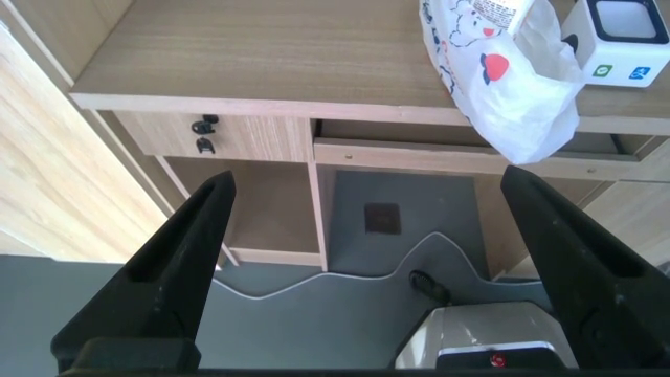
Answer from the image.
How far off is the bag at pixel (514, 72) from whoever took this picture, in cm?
32.8
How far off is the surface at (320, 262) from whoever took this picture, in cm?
97.4
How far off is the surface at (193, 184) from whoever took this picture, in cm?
71.9
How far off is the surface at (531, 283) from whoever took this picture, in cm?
99.9
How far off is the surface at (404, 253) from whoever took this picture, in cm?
105.3
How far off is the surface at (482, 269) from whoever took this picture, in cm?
102.1
